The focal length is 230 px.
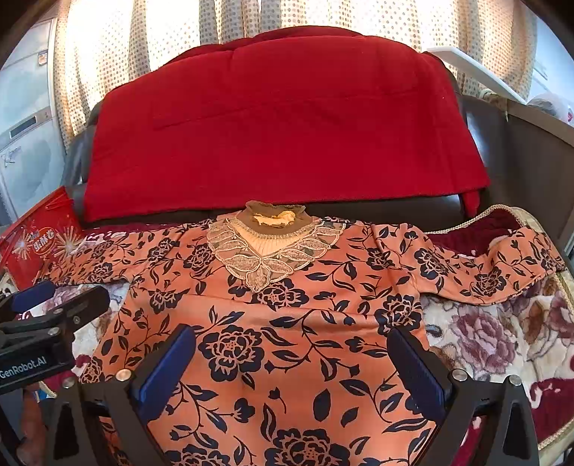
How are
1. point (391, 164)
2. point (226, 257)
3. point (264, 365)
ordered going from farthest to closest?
1. point (391, 164)
2. point (226, 257)
3. point (264, 365)

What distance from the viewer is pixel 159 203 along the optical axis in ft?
1.89

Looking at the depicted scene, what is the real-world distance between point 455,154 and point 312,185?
422 millimetres

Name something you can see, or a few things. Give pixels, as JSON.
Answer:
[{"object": "white appliance", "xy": [18, 117]}]

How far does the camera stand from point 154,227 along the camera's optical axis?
0.51 metres

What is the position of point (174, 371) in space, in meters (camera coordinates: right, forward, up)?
(-0.053, 0.085, -0.064)

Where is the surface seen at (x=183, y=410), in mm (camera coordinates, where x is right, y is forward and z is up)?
(-116, 178, -192)

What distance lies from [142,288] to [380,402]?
14.82 inches

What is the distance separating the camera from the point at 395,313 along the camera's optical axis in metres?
0.27

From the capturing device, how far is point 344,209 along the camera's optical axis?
534 mm

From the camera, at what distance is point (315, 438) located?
15.9cm

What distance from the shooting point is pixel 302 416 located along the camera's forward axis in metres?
0.18

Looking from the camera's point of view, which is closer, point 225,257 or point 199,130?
point 225,257

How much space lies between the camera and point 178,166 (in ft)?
1.84

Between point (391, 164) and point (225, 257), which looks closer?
point (225, 257)

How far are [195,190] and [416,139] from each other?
596 millimetres

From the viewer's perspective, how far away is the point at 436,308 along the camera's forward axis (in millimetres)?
293

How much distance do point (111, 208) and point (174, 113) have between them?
352 mm
